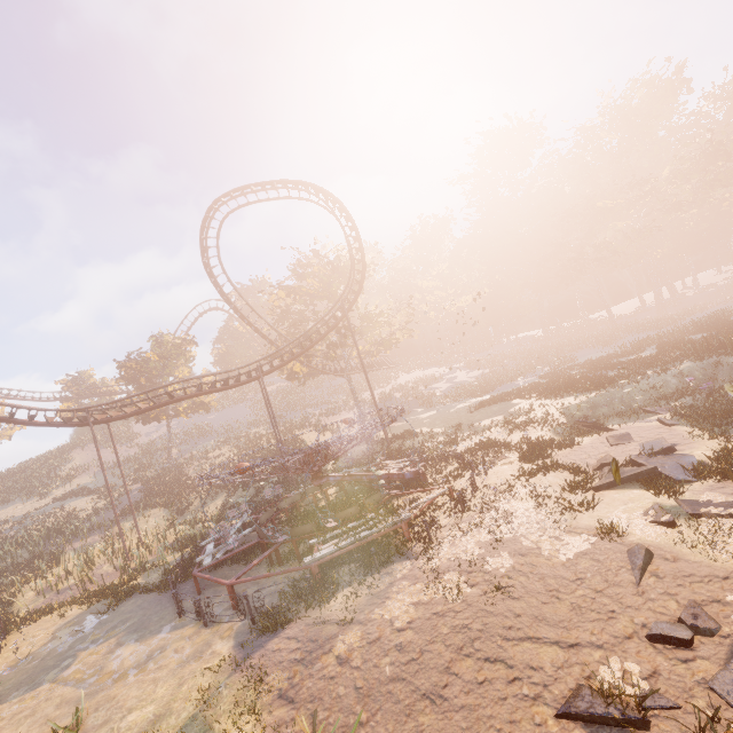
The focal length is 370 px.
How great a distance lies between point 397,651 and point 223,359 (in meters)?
74.4

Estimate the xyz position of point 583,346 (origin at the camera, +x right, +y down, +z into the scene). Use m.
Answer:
(31.15, -2.88, 52.59)

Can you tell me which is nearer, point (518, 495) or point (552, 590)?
point (552, 590)

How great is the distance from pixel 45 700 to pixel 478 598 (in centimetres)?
1233

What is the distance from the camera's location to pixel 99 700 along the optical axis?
9500mm

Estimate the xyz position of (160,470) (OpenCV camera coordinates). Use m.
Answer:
(-24.28, 12.24, 43.28)

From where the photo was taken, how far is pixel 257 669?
844 cm

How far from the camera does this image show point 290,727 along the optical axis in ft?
22.0

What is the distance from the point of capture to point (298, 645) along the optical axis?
882 centimetres

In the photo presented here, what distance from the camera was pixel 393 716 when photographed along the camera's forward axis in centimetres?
643

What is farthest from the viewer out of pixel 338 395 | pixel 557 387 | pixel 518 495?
pixel 338 395

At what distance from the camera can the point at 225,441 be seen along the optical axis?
1907 inches

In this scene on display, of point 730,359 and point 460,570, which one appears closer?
point 460,570

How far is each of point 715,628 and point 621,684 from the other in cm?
191

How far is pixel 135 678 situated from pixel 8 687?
18.6 feet

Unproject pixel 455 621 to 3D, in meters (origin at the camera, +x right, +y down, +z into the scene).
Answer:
(1.90, 5.45, 7.83)

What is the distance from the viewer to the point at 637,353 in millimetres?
33250

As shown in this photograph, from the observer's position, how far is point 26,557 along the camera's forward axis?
27250mm

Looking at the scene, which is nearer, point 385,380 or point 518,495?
point 518,495

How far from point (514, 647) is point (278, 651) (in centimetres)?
548

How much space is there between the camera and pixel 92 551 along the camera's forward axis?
24.1 meters

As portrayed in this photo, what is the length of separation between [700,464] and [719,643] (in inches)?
277

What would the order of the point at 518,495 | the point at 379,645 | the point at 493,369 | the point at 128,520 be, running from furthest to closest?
1. the point at 493,369
2. the point at 128,520
3. the point at 518,495
4. the point at 379,645
